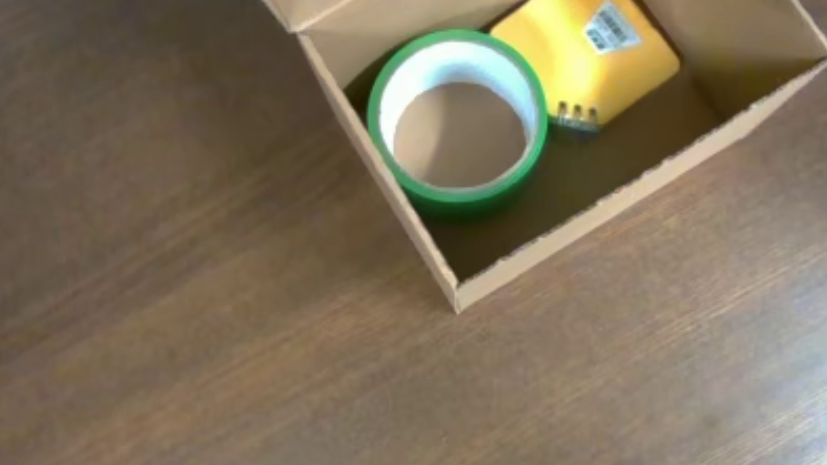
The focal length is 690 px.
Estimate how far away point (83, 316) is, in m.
0.382
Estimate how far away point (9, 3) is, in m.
0.406
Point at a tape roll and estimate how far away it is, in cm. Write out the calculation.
Position in the image: (445, 57)
Opposite edges: (410, 42), (510, 193)
Span in the image = √((510 - 410)² + (193 - 42)²) = 181 px
Physical span ≈ 9.2 cm
Distance from the camera = focal length × physical span / span in the image = 690 × 9.2 / 181 = 35.1 cm
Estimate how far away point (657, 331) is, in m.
0.375
